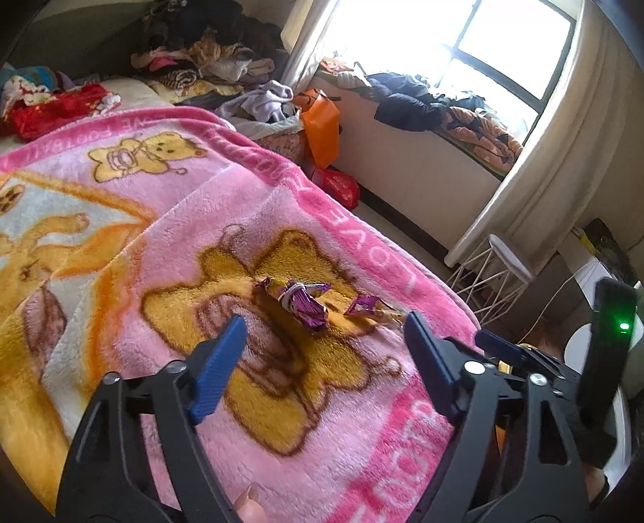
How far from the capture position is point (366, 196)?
1586 millimetres

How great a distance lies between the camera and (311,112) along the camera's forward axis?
3.828 ft

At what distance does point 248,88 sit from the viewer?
1.256 meters

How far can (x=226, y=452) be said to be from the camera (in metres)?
0.106

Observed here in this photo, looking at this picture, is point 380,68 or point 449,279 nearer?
point 449,279

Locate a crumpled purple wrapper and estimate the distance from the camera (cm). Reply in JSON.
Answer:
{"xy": [300, 301], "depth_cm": 18.6}

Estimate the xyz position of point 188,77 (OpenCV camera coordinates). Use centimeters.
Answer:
(-75.1, -101.3, 97.5)

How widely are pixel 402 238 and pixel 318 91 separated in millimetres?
1029

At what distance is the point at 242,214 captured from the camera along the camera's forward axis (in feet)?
0.874

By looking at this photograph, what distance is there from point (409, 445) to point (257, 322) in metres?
0.165

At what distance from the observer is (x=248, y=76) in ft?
4.005

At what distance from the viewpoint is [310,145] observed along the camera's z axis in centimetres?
130.7

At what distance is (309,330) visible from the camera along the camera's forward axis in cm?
20.0

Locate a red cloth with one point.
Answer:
(60, 106)

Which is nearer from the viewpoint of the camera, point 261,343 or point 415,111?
point 261,343

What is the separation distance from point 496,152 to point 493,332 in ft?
3.279

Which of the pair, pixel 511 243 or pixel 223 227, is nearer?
pixel 223 227

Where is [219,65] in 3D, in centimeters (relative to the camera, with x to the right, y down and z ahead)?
(-60.1, -112.2, 104.2)

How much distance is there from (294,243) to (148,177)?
9.01 inches
